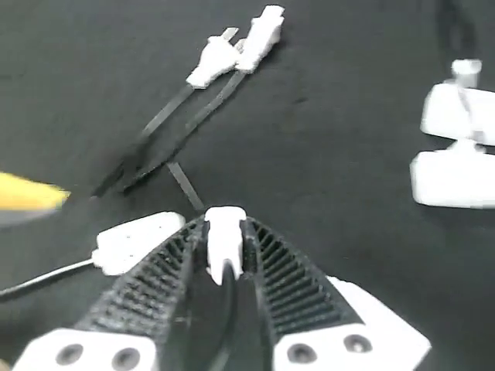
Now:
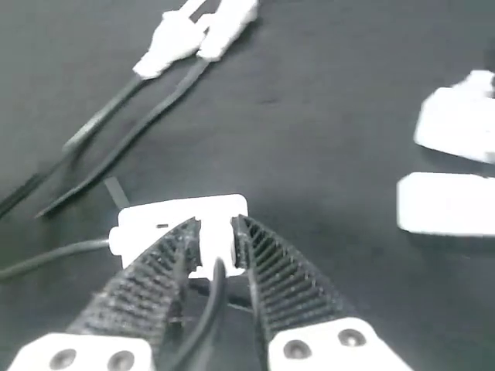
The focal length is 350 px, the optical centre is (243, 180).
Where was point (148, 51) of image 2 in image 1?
[197, 66]
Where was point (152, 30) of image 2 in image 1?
[201, 50]
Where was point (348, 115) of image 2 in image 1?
[362, 110]
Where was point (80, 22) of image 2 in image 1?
[145, 48]
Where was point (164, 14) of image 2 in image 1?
[209, 38]
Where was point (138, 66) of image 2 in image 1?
[189, 78]
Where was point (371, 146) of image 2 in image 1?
[383, 133]
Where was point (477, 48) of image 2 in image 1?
[468, 53]
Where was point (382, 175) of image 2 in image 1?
[394, 156]
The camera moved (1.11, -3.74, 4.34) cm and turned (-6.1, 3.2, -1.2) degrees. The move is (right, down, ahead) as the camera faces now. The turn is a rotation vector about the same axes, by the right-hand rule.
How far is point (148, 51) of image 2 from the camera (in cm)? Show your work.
Same point in image 1: (197, 66)
Lens distortion: small
With the camera's turn undone = (197, 66) rotated by (6.1, -3.2, 1.2) degrees = (177, 21)
Disparity in y = 21 - 51 = -30 px
Pixels from centre = 21 - 180 = -159 px
Depth = (focal length * move down - pixels from centre * move ahead) / disparity = (350 * (-3.74) - (-159) * 4.34) / (-30) = (-1309 - (-690.06)) / (-30) = -618.94 / (-30) = 20.6 cm
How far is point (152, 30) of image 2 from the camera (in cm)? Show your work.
Same point in image 1: (201, 50)
Lens distortion: small
With the camera's turn undone = (201, 50) rotated by (6.1, -3.2, 1.2) degrees = (182, 3)
Disparity in x = 182 - 152 = 30 px
Pixels from centre = 182 - 243 = -61 px
Depth = (focal length * move right - pixels from centre * move ahead) / disparity = (350 * 1.11 - (-61) * 4.34) / 30 = (388.5 - (-264.74)) / 30 = 653.24 / 30 = 21.8 cm
